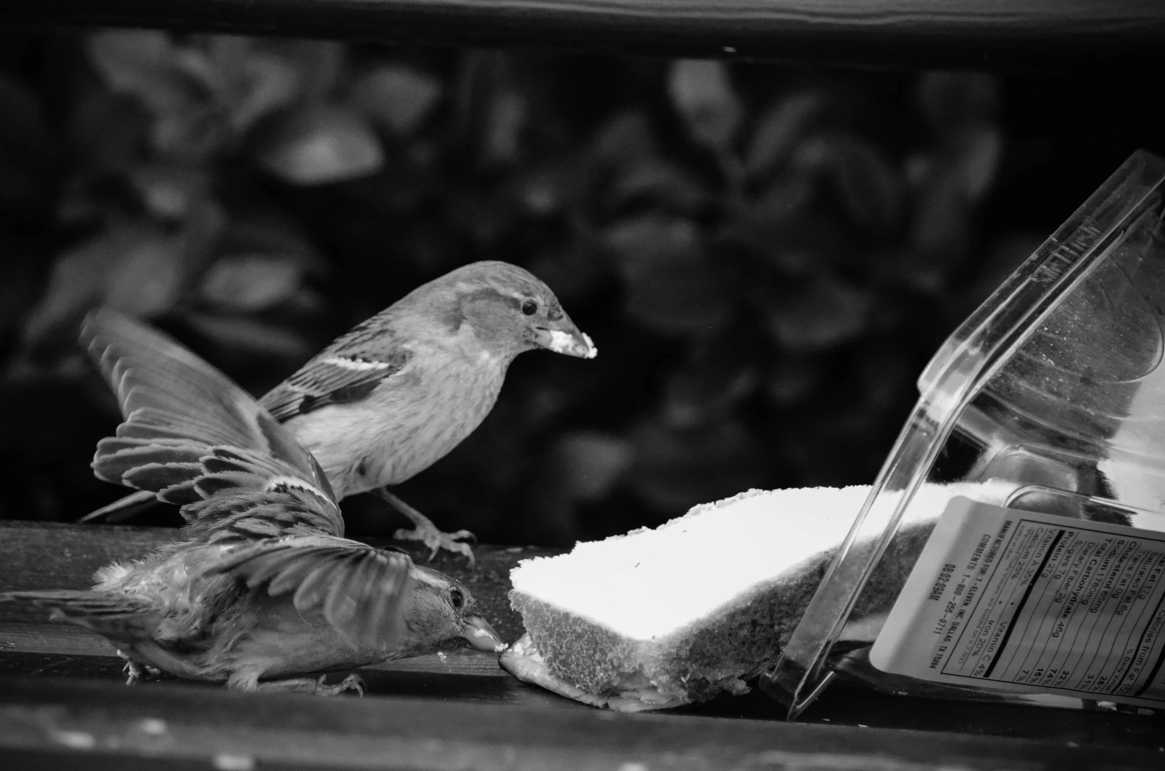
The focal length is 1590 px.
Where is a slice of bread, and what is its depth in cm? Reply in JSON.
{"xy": [700, 595], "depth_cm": 38.1}
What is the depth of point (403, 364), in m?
0.46
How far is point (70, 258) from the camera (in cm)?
46.0
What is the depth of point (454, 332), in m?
0.46
